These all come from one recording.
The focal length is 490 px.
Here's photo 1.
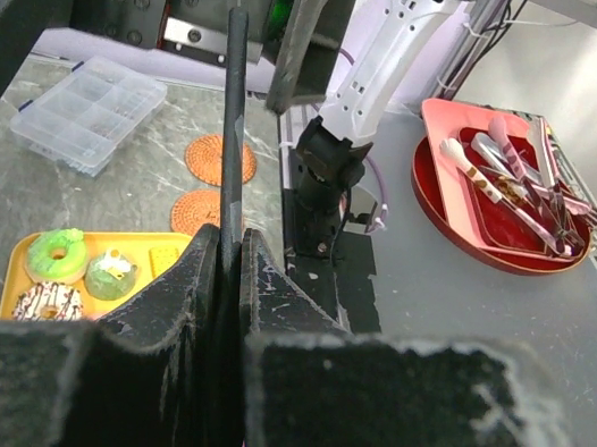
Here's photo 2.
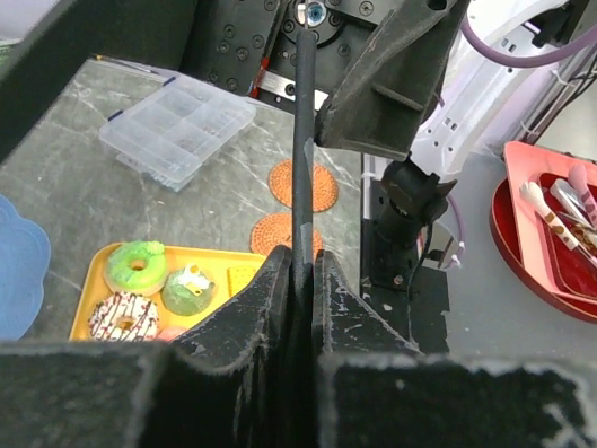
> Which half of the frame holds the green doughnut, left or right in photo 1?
left
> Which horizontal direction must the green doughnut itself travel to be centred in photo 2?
right
